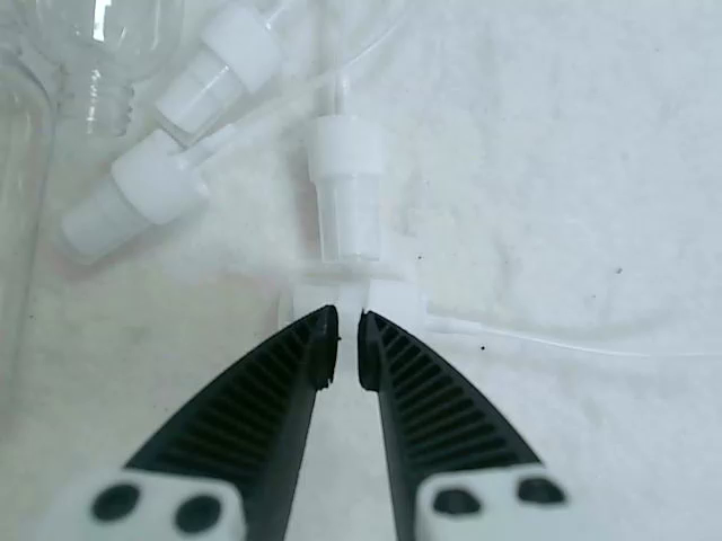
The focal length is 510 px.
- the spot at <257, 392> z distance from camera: 10cm
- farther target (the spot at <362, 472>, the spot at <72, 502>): The spot at <362, 472>
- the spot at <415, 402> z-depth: 10cm
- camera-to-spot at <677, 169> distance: 20cm
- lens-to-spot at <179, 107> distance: 17cm
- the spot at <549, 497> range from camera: 8cm
